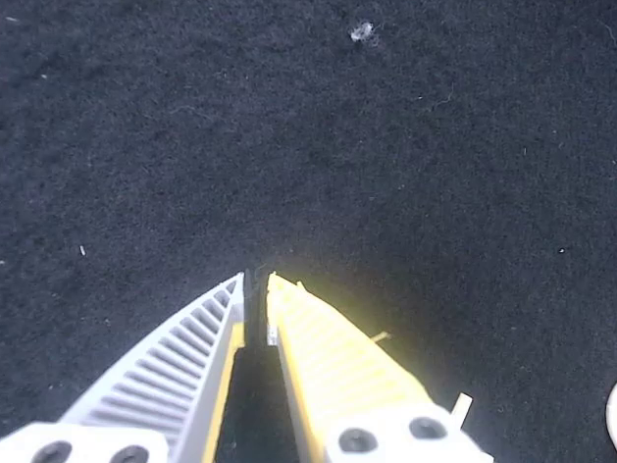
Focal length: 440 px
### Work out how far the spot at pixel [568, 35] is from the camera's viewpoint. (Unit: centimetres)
19.7

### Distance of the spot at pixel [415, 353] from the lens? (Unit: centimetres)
17.0

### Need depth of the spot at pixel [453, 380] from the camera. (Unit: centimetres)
17.4

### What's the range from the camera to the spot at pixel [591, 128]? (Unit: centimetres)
19.9

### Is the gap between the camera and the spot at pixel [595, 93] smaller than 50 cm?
yes

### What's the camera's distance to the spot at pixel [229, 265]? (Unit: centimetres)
14.9

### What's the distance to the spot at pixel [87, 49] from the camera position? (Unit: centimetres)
13.6

